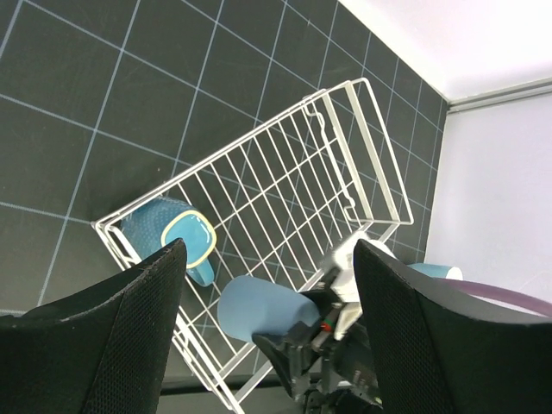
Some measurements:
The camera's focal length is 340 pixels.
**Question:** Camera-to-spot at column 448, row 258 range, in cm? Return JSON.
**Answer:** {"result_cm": 86.4}

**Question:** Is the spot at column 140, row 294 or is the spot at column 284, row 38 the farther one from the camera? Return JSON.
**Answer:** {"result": "spot at column 284, row 38"}

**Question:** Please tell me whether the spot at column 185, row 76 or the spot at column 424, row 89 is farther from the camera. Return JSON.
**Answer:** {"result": "spot at column 424, row 89"}

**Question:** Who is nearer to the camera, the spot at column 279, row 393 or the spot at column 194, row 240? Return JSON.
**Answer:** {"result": "spot at column 194, row 240"}

